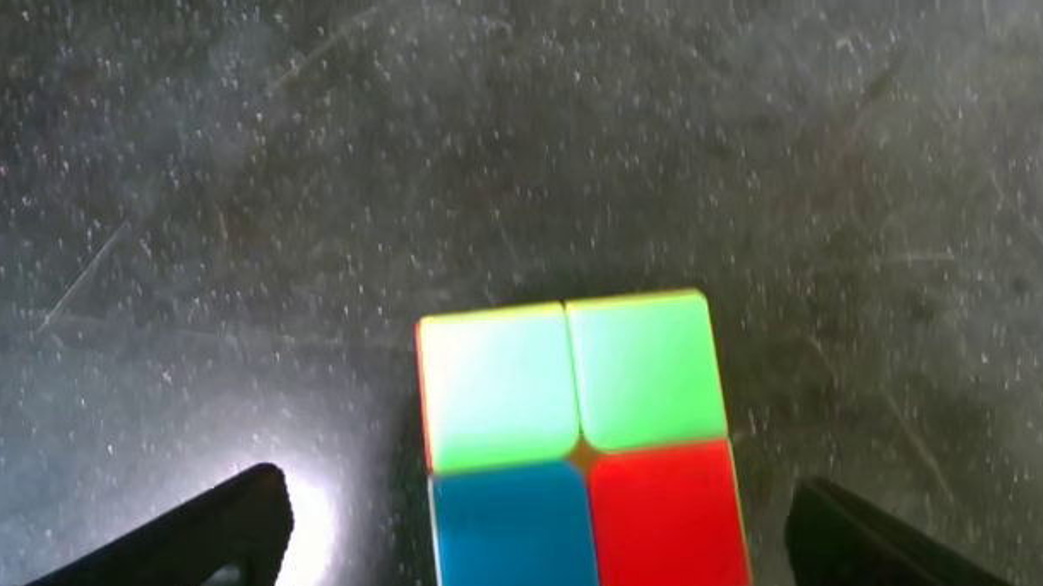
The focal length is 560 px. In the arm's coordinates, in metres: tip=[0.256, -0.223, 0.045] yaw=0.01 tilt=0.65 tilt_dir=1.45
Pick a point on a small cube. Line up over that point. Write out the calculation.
Small cube: pixel (578, 449)
Where the gripper would land: (541, 480)
Error right in the picture ≈ 0.004 m
Error up in the picture ≈ 0.007 m
Picture right, in the arm's axes = (cos(yaw), sin(yaw)) = (cos(0.01), sin(0.01)) = (1.000, 0.010)
Picture up, in the arm's axes = (-sin(yaw), cos(yaw)) = (-0.010, 1.000)
Move = error right · picture right + error up · picture up = 0.004 · (1.000, 0.010) + 0.007 · (-0.010, 1.000) = (0.004, 0.007) m
Goal = tip + move = (0.256, -0.223) + (0.004, 0.007) = (0.260, -0.216) m
Length of the move = √(0.004² + 0.007²) = 0.008 m
Lined up before moving (within 0.02 m)? 0.008 < 0.02, so yes
